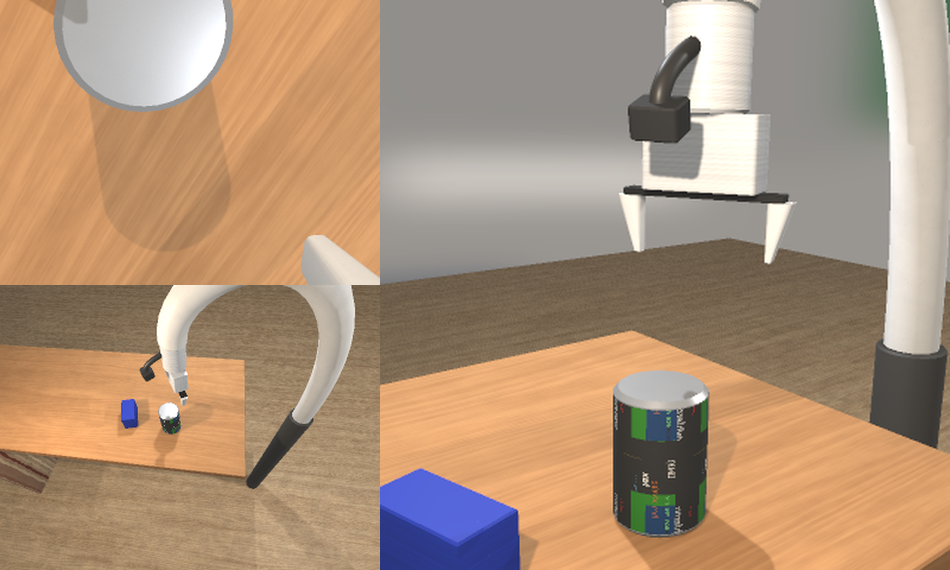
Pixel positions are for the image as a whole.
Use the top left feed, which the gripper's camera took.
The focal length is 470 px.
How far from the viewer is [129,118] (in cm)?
31.4

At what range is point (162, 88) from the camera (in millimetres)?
194

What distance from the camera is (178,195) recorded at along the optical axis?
344 mm

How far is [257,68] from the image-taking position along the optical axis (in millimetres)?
313

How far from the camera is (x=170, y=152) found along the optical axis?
32.9cm

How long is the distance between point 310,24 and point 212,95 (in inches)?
3.05

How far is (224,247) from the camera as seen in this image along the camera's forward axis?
0.368 m

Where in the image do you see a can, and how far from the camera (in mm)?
(143, 22), 182 mm

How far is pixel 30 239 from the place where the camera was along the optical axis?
1.118 feet

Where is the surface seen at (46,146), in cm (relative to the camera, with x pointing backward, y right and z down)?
(-31.4, -9.8, 0.3)

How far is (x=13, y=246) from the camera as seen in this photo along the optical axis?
1.120ft

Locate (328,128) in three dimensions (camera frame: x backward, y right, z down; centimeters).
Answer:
(-33.9, 9.6, -1.1)
